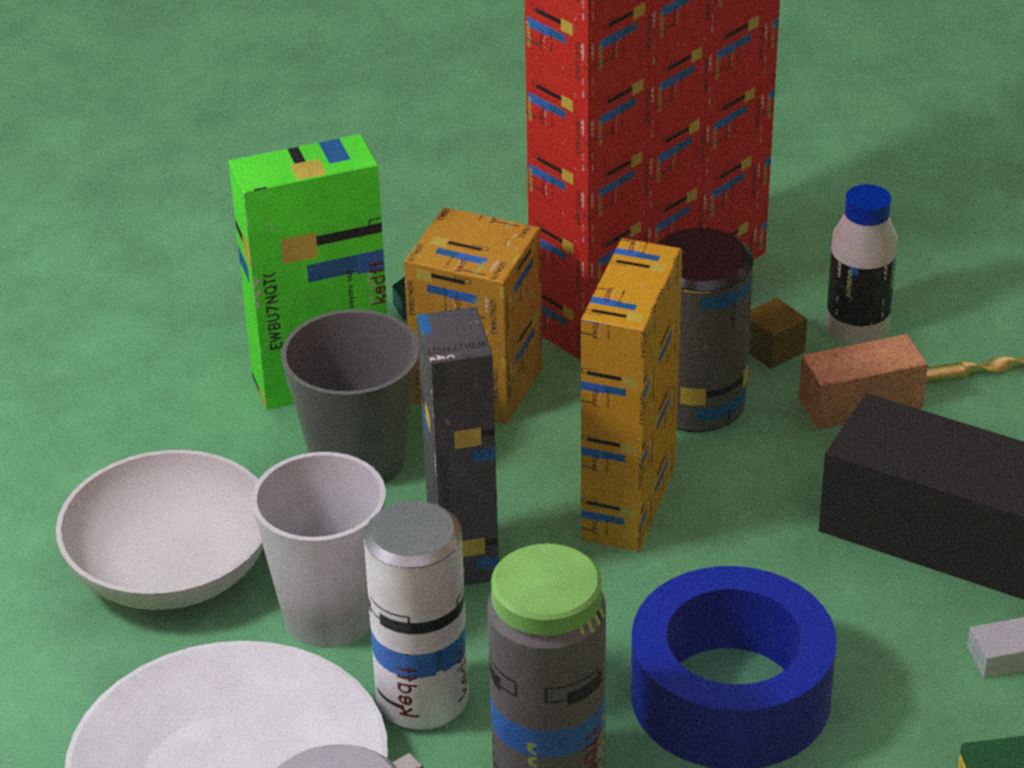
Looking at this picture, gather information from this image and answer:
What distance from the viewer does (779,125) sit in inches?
73.40

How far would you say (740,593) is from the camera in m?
1.396

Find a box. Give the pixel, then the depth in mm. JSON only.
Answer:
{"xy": [860, 375], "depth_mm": 1562}

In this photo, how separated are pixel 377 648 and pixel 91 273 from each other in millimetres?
497

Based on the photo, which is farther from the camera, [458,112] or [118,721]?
[458,112]

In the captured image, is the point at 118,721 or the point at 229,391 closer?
the point at 118,721

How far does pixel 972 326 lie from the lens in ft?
5.454

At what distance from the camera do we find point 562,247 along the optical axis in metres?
1.596

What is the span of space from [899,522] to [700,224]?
292 mm

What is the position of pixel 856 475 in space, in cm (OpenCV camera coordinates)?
(20.7, 5.5, 146.0)

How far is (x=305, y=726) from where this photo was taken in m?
1.374

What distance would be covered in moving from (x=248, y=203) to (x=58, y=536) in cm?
23.6

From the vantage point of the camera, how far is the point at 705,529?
1.506m

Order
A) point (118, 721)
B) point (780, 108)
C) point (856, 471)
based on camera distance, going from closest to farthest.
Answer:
point (118, 721), point (856, 471), point (780, 108)

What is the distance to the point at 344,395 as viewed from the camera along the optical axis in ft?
4.841

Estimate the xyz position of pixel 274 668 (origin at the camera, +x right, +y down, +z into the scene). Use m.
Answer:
(-0.137, 0.164, 1.394)

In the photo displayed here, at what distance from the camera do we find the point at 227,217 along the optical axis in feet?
5.844

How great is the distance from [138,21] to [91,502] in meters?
0.633
